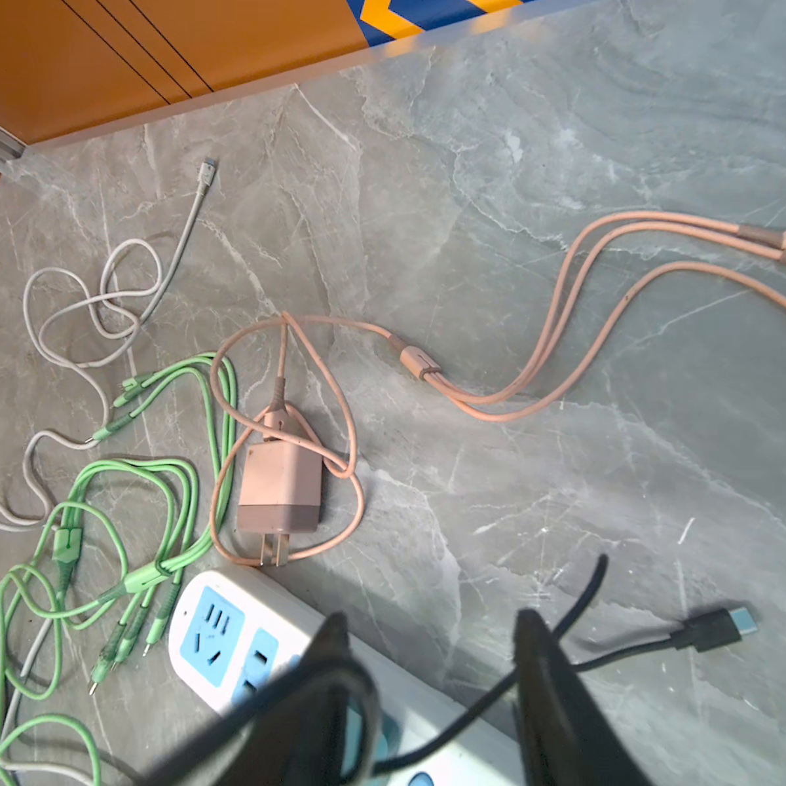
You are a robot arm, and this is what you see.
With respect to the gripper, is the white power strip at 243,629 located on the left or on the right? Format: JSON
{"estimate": "left"}
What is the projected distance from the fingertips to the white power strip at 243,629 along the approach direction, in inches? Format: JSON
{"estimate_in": 3}
